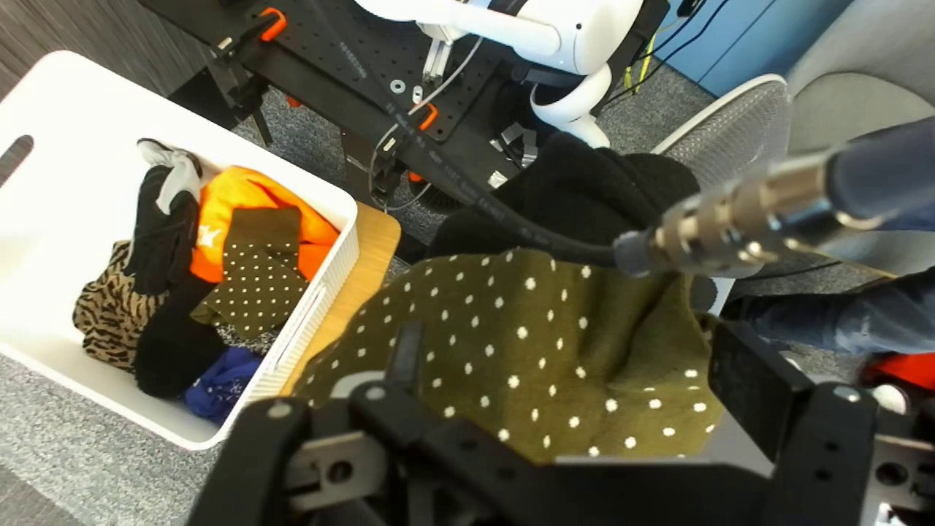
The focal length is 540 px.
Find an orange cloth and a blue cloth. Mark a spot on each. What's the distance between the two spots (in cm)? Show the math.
Orange cloth: pixel (242, 183), depth ≈ 65.8 cm
Blue cloth: pixel (223, 383), depth ≈ 60.0 cm
Gap across the image ≈ 23.3 cm
Depth gap = 65.8 - 60.0 = 5.8 cm
Straight-line distance = sqrt(gap across the image^2 + depth gap^2) = sqrt(23.3^2 + 5.8^2) = 24.0 cm
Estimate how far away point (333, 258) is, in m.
0.56
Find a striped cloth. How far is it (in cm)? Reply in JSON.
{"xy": [109, 307], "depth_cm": 63.1}
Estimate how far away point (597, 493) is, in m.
0.08
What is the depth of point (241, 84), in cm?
71.9
